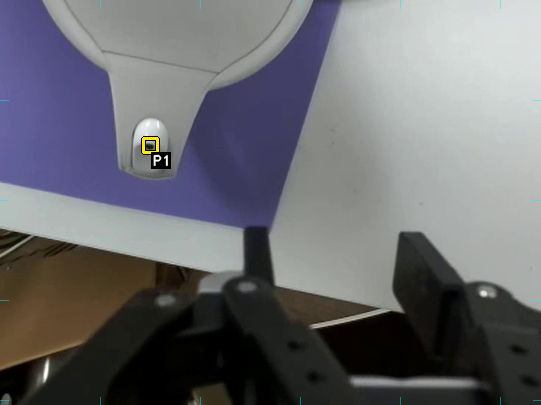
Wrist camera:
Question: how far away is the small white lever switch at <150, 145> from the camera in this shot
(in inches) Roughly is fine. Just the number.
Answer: 10

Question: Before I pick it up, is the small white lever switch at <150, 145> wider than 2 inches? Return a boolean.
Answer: False

